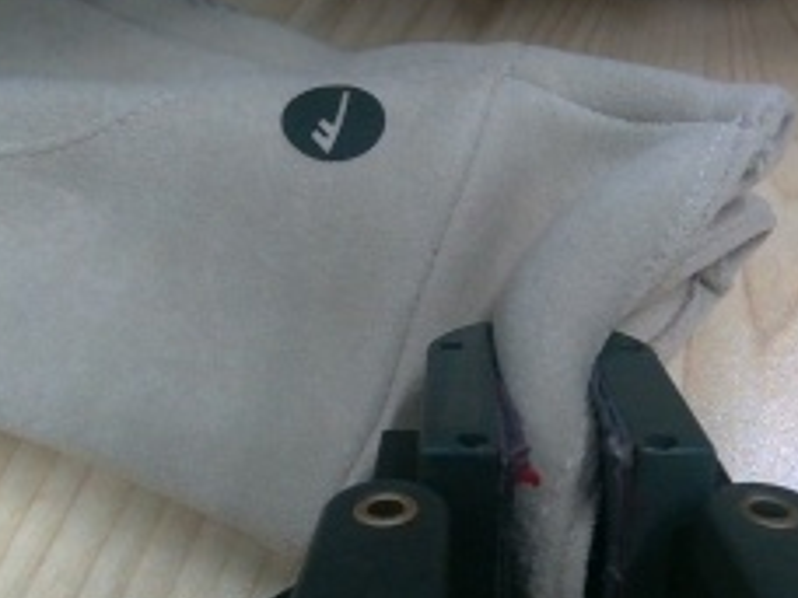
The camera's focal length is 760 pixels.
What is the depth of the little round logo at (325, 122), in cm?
13.2
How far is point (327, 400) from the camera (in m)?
0.109
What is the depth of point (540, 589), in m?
0.085
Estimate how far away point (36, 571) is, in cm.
11.3
